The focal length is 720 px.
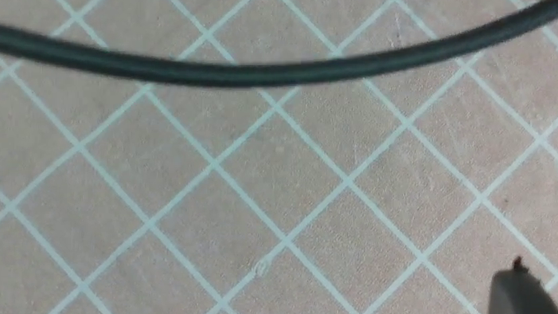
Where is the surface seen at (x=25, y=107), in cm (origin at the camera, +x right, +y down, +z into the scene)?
(-11.9, -2.3, 33.7)

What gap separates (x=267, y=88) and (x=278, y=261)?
82 mm

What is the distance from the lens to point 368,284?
33.0 cm

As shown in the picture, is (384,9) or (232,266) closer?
(232,266)

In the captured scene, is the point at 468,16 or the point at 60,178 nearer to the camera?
the point at 60,178

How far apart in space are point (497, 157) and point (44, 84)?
0.217 meters

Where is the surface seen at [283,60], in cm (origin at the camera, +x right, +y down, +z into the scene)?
(0.2, -4.7, 34.8)

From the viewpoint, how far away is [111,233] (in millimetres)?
328

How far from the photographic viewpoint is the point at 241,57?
0.348 metres

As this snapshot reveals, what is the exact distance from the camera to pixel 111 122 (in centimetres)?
33.9

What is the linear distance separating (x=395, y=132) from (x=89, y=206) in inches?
5.78

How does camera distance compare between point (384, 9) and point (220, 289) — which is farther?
point (384, 9)

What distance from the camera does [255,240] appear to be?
33.2 cm

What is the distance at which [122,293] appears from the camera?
0.323 metres

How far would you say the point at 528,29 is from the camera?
0.353m

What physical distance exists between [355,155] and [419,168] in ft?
0.100

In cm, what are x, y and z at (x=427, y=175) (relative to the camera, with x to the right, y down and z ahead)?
(7.0, 0.9, 34.1)

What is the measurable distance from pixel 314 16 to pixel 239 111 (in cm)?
6.1

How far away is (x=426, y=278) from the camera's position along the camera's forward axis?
1.090ft

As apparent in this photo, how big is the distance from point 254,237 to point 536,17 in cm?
17.2

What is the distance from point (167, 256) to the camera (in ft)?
1.075
